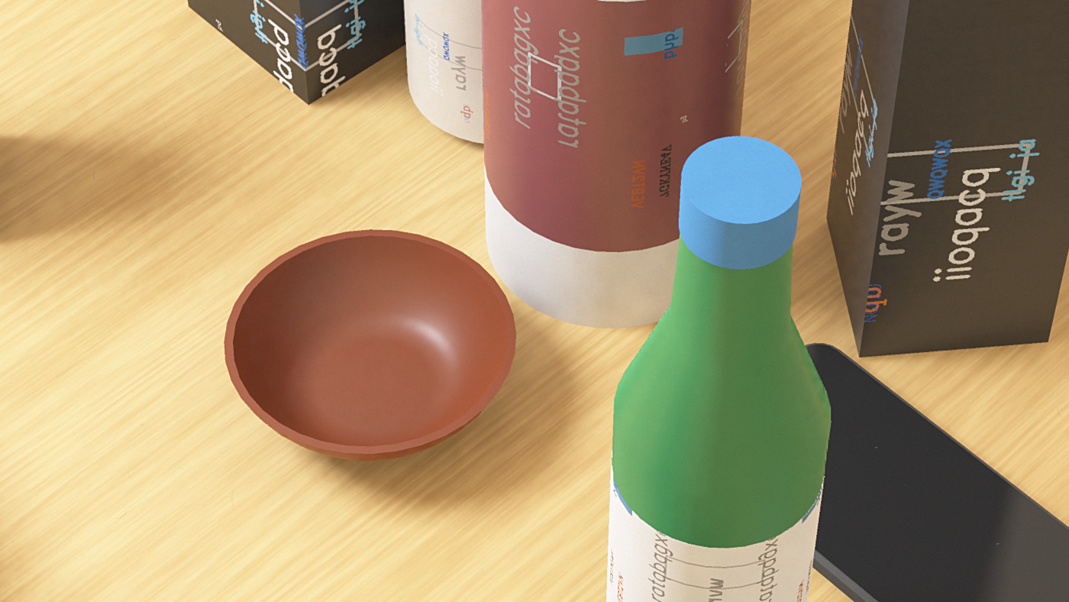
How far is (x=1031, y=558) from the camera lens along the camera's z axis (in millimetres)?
883

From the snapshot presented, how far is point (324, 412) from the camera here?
927 millimetres

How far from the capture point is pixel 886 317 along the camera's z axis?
93.2 cm

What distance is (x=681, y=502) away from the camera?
74.3 centimetres

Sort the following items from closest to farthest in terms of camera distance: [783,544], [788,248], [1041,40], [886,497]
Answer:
[788,248] < [783,544] < [1041,40] < [886,497]

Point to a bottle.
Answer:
(721, 402)

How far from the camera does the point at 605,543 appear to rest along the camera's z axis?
0.897 meters

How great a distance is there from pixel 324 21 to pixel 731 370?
33.6 cm

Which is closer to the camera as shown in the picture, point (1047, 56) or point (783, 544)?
point (783, 544)

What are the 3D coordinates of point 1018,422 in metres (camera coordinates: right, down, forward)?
(0.164, 0.041, 0.929)

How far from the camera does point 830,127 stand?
1.020m

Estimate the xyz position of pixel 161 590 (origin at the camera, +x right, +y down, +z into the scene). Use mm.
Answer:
(-120, 93, 884)

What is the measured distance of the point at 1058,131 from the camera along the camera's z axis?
0.870 metres

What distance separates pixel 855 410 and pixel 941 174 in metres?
0.091

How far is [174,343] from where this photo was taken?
95.2cm

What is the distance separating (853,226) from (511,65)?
139 mm

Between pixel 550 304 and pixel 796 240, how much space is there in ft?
0.312
